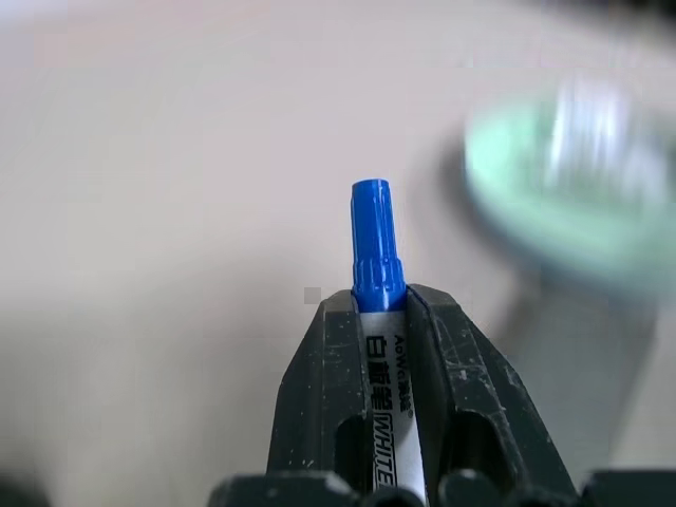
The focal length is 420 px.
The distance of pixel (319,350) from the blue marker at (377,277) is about 3.2cm.
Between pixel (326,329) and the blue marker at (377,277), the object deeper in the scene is the blue marker at (377,277).
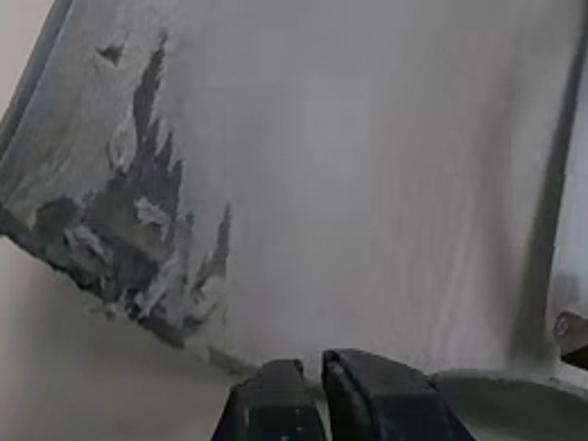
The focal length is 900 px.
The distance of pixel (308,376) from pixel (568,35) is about 6.3cm.
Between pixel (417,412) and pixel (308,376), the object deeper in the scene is pixel (308,376).
